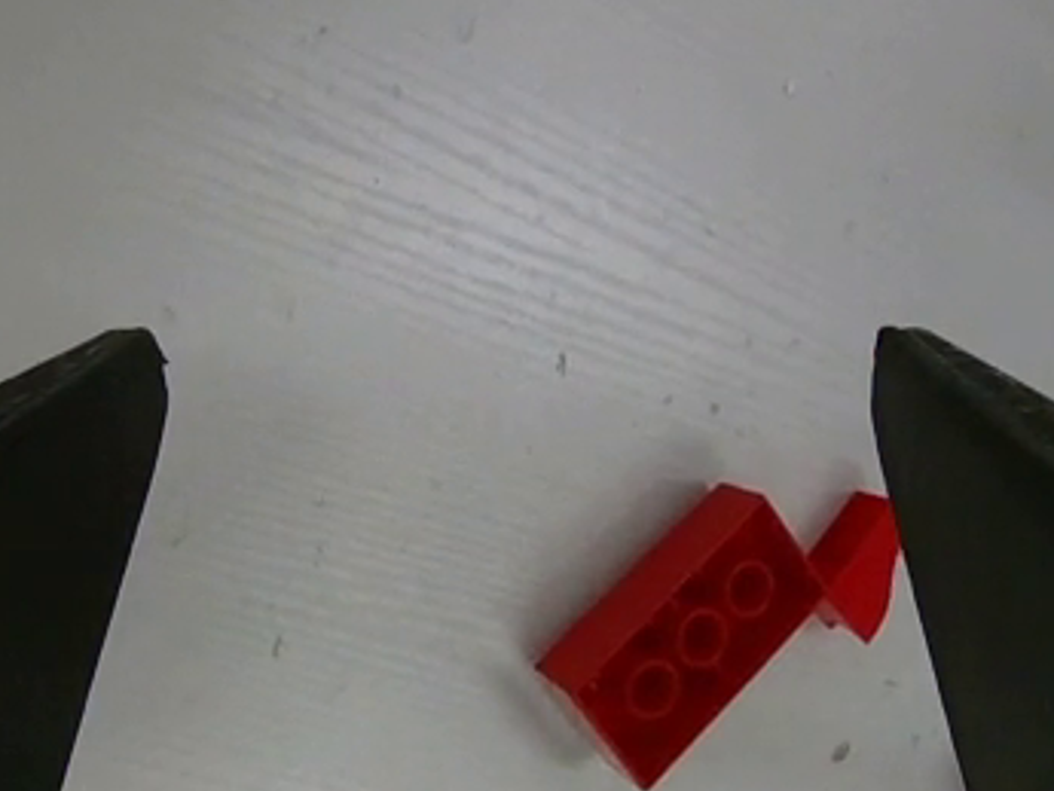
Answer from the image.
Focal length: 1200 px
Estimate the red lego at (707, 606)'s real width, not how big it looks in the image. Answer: Approximately 3.6 centimeters.
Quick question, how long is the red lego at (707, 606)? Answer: Approximately 6.3 centimeters.
